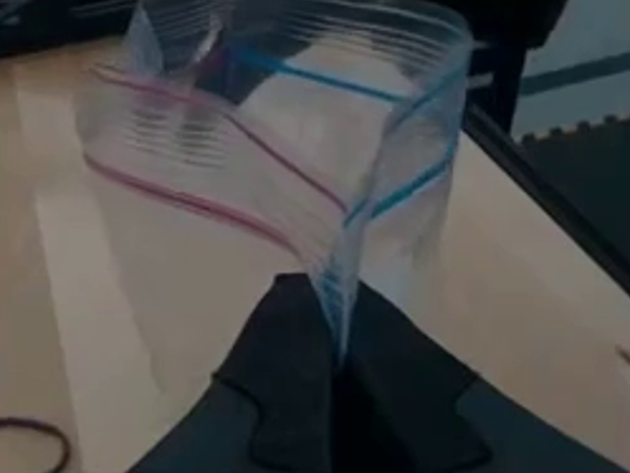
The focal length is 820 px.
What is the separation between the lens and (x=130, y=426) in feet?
1.086

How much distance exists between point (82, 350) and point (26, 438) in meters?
0.048

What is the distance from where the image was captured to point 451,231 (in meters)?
0.416

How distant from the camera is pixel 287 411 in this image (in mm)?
70

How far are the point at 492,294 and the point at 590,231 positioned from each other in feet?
0.224

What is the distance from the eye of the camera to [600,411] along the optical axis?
0.334 meters

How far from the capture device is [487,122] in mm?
486

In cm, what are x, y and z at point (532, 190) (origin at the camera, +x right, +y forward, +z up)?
(11.3, 43.9, 2.5)

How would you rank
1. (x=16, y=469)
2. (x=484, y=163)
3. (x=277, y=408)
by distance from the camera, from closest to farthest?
1. (x=277, y=408)
2. (x=16, y=469)
3. (x=484, y=163)

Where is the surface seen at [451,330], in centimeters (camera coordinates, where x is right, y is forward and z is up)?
(5.9, 36.8, -4.0)

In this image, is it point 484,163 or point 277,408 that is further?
point 484,163

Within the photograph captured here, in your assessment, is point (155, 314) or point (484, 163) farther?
point (484, 163)

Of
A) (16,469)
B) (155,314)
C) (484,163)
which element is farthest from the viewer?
(484,163)

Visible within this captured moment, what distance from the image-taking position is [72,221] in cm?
43.1

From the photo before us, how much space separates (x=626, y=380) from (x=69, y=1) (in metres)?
0.445

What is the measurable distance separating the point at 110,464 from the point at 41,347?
0.074 meters

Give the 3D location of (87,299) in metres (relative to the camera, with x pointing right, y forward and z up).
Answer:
(-0.108, 0.386, -0.030)

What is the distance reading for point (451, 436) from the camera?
67 millimetres

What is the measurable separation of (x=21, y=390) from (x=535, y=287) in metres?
0.232

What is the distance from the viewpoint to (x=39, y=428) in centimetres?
33.0

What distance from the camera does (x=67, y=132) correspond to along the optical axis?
498 mm
